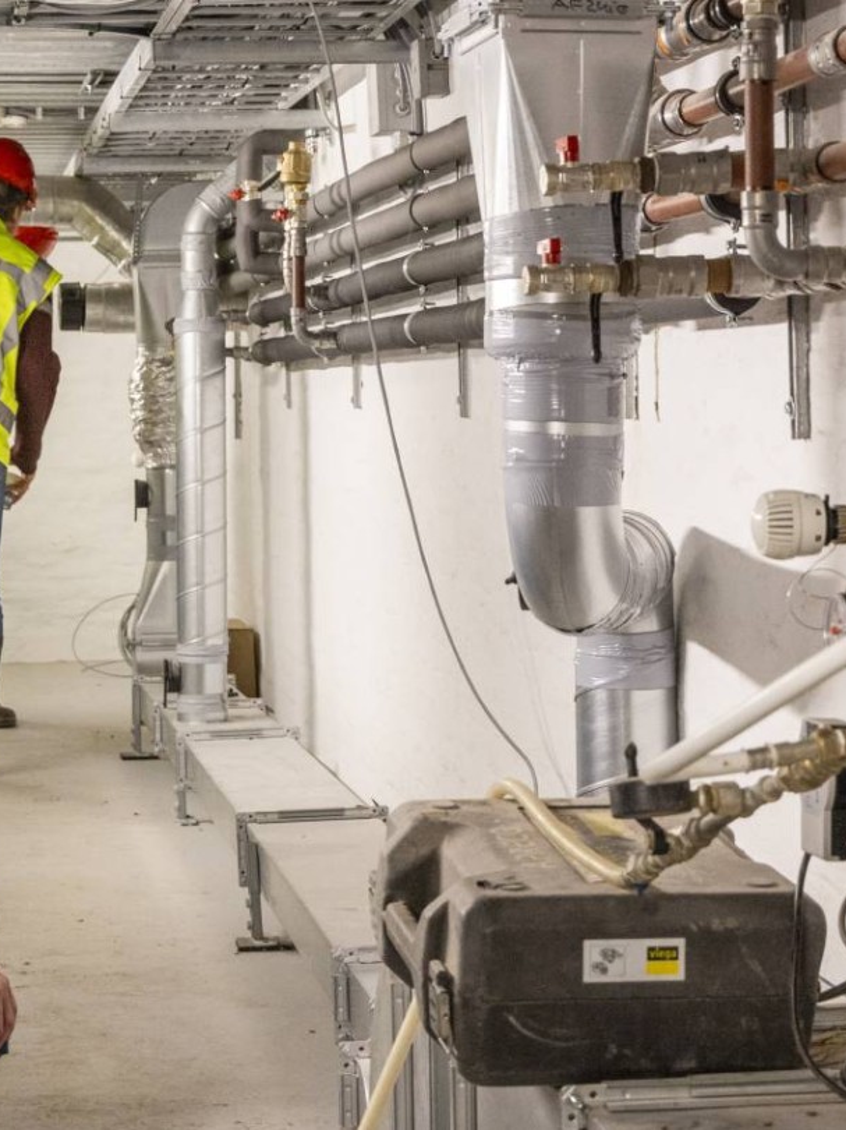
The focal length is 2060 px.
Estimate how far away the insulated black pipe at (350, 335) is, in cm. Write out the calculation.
Edges: (241, 353), (486, 322)
True span ≈ 40.1 cm
Apparent span = √((486 - 241)² + (353 - 322)²) = 247 px
Distance = focal length · true span / apparent span = 2060 · 40.1 / 247 = 334.4 cm
